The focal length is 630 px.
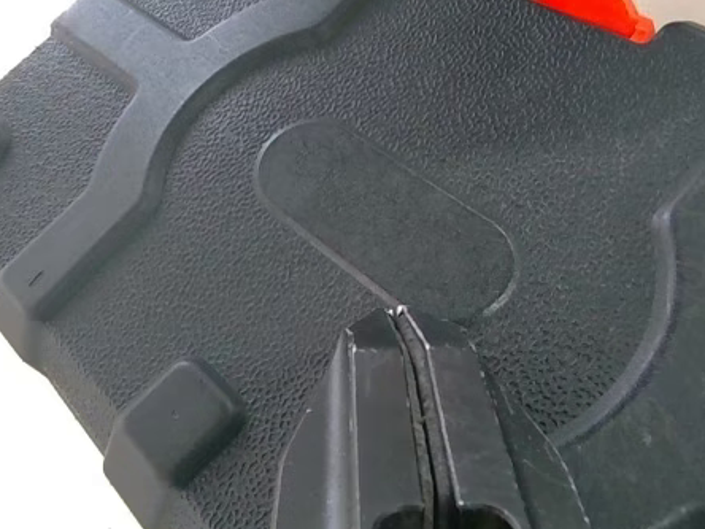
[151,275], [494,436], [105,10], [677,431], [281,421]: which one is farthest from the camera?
[105,10]

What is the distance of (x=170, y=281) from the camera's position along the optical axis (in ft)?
0.431

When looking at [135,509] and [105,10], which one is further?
[105,10]

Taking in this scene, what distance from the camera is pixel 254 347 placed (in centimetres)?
11.9

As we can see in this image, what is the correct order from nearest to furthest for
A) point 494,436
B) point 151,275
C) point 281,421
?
point 494,436
point 281,421
point 151,275

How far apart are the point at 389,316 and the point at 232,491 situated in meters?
0.044

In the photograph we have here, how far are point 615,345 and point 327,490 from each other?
5.9cm

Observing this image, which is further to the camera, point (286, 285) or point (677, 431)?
point (286, 285)

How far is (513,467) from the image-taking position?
0.062 meters

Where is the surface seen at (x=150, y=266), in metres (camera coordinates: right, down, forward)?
(-0.043, 0.000, 0.135)

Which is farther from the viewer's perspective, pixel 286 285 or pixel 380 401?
pixel 286 285

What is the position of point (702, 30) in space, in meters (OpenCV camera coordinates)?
(0.069, -0.046, 0.126)

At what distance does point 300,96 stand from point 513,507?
0.361ft

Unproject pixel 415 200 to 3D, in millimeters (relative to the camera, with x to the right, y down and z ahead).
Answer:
(12, -12, 124)

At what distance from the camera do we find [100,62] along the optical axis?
16.8cm

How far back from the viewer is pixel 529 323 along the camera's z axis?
10.5cm

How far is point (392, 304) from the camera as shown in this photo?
0.113m

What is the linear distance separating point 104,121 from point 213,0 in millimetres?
43

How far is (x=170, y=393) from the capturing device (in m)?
0.117

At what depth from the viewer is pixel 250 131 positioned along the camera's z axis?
144mm

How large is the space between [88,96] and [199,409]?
96 millimetres

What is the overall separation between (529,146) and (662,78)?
0.094ft

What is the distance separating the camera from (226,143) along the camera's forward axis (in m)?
0.144
